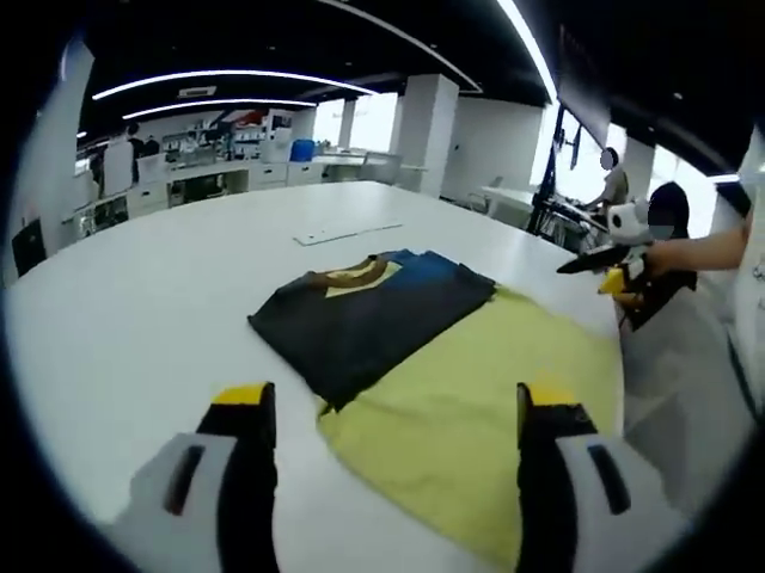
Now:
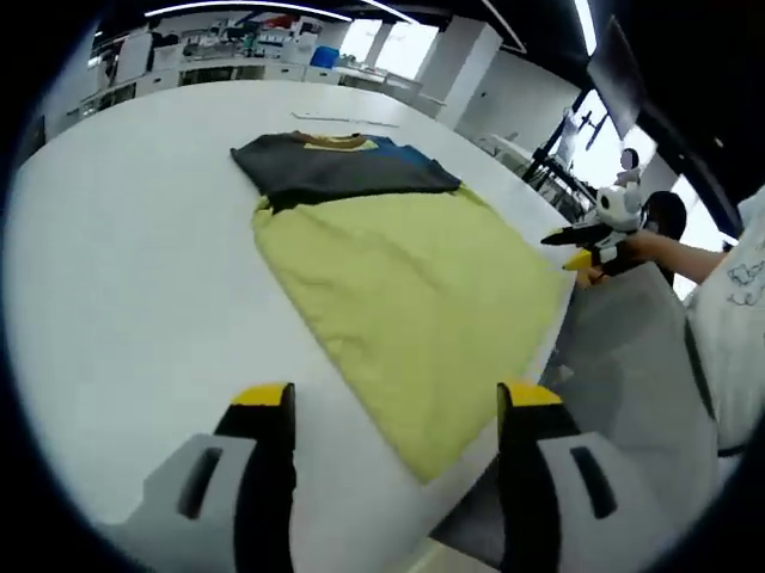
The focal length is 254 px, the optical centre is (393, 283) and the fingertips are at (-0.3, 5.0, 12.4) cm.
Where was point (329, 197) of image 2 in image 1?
[385, 370]
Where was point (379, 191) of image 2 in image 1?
[428, 337]
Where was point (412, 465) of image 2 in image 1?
out of view
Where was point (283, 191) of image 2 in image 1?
[341, 386]
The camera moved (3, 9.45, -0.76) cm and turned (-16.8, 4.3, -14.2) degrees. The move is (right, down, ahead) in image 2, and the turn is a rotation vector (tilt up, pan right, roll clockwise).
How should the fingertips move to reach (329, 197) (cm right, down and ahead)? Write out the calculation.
Same point in image 1: (385, 370)
Lens distortion: too large to triangulate
Depth ~ 24.5 cm
Right of the camera ~ -6.6 cm
Down from the camera ~ -8.8 cm
From the fingertips = (right, down, depth) - fingertips = (-6.6, -8.8, 24.5) - (-0.3, 5.0, 12.4) = (-6.3, -13.8, 12.1) cm
Between the fingers? no
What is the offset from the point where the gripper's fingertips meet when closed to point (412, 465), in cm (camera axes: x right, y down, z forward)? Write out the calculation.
Same point in image 1: out of view, so can't triangulate
Depth ~ 12.0 cm
Right of the camera ~ 1.1 cm
Down from the camera ~ 10.7 cm
From the fingertips = (right, down, depth) - fingertips = (1.1, 10.7, 12.0) - (-0.3, 5.0, 12.4) = (1.4, 5.7, -0.4) cm
Between the fingers? no
